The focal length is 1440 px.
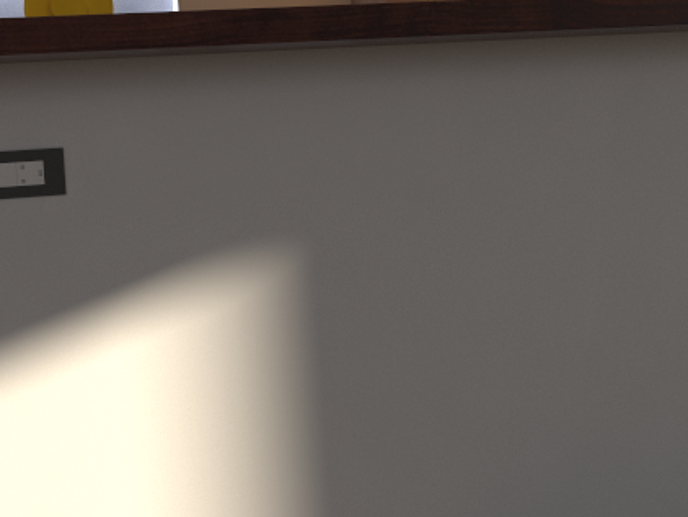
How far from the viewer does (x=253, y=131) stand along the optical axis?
7.03 feet

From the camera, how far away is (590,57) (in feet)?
7.30

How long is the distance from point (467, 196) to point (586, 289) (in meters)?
0.24

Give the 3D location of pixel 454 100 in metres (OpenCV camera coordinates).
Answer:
(0.17, -0.24, 2.19)

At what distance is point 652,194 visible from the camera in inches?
88.8

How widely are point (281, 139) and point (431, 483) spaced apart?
567mm

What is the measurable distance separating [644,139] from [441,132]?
0.33 metres

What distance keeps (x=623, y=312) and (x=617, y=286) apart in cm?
4

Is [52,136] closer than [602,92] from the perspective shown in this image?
Yes

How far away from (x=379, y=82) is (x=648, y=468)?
742 millimetres

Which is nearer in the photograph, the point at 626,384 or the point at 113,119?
the point at 113,119

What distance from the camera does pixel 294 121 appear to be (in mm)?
2153

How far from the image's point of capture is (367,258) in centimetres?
218

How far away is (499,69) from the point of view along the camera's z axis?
7.22ft

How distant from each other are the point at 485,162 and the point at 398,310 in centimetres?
26

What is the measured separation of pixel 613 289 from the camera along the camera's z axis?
7.38ft

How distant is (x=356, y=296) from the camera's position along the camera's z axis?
218 cm

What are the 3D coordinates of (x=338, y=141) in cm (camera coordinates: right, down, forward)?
(-1, -18, 216)

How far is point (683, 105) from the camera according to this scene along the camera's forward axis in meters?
2.26

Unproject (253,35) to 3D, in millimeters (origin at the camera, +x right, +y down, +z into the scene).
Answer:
(-126, -311, 2017)
